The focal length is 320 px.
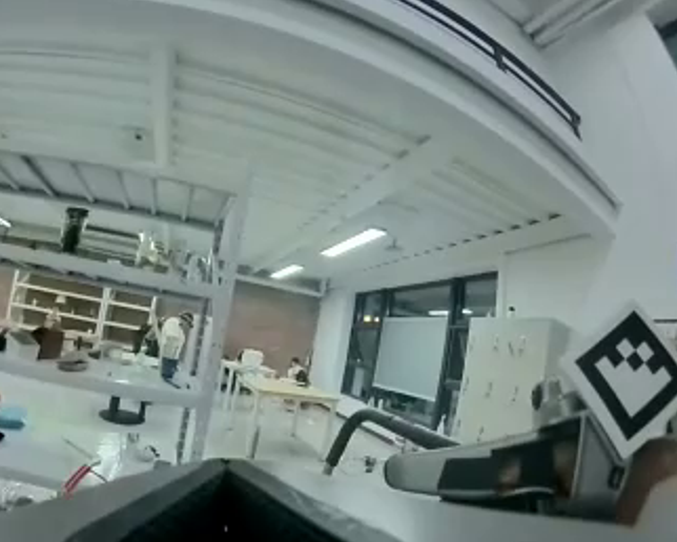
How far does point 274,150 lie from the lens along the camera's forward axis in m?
2.63

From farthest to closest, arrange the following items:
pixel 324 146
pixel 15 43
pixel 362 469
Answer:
pixel 362 469 > pixel 324 146 > pixel 15 43

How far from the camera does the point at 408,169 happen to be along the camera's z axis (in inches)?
102.38

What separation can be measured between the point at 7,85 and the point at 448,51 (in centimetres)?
307.1

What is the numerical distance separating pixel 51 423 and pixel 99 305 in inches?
133.46

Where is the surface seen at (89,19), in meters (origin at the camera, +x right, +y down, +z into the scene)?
(-1.060, -1.297, 1.015)

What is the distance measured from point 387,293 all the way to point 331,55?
4.22 meters

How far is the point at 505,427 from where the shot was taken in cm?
278.7

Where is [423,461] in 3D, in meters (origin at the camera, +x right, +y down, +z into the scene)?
(0.062, 0.119, 0.193)

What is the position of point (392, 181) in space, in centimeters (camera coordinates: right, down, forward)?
(46.4, -74.4, 277.2)

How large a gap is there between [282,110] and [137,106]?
3.668 ft

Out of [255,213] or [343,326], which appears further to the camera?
[343,326]

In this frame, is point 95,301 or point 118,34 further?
point 95,301

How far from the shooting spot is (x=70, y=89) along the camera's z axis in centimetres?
164.6

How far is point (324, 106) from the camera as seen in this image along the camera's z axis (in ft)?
7.01

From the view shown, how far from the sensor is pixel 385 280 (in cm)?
521.8

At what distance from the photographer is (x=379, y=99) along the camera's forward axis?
175.8 cm

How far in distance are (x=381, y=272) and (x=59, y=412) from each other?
483.8cm

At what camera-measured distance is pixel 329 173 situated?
297.3cm

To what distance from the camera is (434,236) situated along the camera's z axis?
13.629 ft

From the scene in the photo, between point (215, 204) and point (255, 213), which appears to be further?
point (255, 213)

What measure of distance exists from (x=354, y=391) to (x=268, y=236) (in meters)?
2.82

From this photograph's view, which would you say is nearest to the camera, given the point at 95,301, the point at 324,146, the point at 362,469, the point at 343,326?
the point at 324,146
